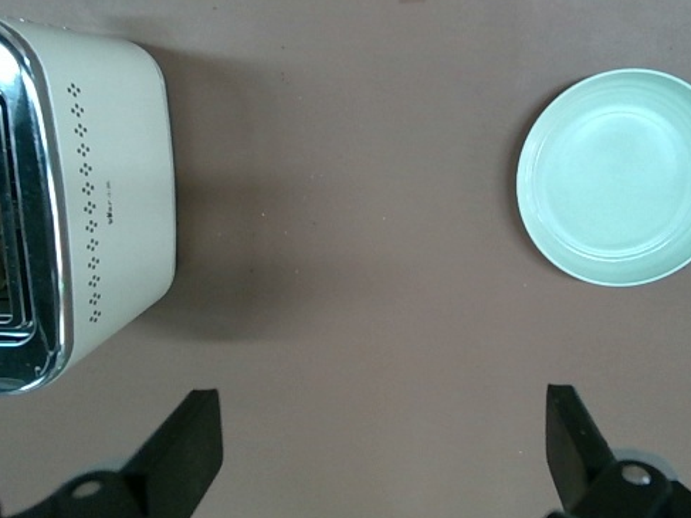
Are both of these false from the camera's view: 'the toaster at (68, 168) is left of the gripper' and 'the gripper is right of the toaster at (68, 168)'?
No.
Gripper shoves the toaster at (68, 168) sideways, camera view: which way does it go, left or right?
Left.
